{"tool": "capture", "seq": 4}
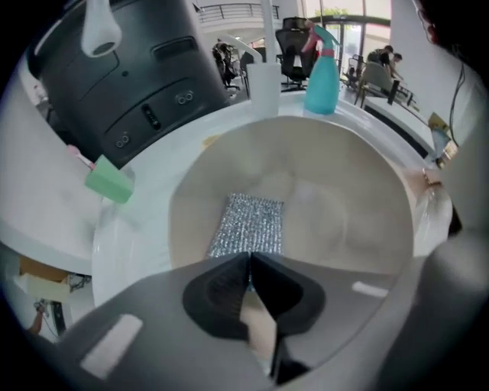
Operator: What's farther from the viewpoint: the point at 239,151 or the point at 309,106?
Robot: The point at 309,106 is farther.
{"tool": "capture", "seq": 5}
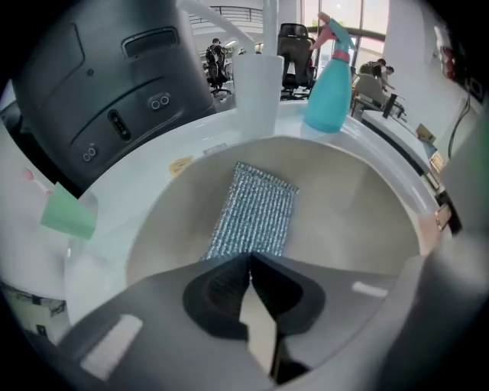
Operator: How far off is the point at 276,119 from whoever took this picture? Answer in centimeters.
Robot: Roughly 13.5 cm.
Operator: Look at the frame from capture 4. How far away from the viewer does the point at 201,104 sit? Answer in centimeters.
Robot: I'd say 30.8 cm.
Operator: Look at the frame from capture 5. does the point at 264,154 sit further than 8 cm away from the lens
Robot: Yes
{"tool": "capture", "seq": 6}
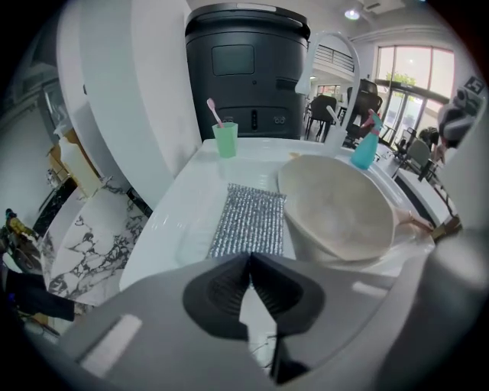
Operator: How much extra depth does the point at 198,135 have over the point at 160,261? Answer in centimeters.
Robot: Roughly 27.9 cm farther from the camera.
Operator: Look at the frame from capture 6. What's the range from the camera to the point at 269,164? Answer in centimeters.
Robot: I'd estimate 32.3 cm.
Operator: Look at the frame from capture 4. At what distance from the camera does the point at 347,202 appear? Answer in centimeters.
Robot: Estimated at 17.4 cm.
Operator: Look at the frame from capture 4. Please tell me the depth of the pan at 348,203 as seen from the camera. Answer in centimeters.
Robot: Depth: 17.3 cm.
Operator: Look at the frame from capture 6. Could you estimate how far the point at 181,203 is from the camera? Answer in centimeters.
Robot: It's roughly 20.7 cm from the lens.
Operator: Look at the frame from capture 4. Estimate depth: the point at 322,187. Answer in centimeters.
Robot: I'd say 19.5 cm.
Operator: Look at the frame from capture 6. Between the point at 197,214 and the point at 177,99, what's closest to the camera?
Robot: The point at 197,214 is the nearer one.
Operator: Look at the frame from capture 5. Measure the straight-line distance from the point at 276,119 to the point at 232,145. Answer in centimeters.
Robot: Close to 7.1 cm.
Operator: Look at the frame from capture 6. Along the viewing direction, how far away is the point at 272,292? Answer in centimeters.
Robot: It's roughly 7.6 cm from the lens.
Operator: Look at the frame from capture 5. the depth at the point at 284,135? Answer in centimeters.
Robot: 13.0 cm from the camera.
